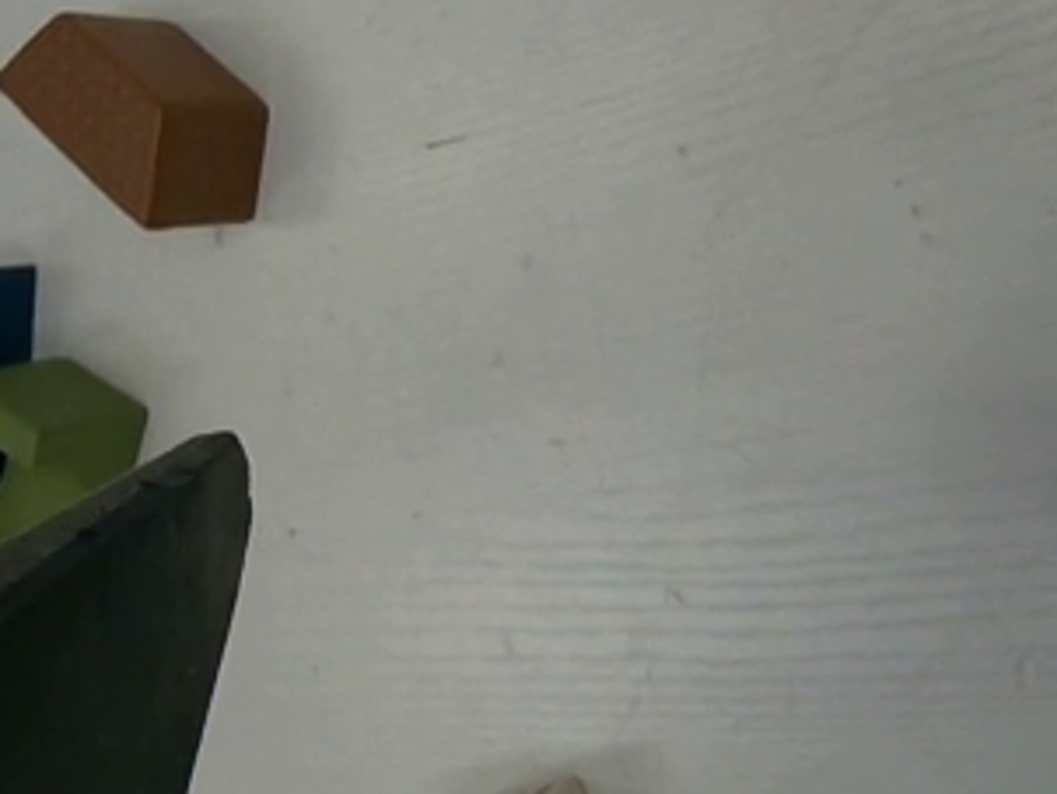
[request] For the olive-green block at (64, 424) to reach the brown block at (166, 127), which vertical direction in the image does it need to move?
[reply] up
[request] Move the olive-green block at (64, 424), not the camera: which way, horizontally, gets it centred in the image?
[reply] right
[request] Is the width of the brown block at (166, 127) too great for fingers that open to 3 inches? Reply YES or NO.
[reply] NO
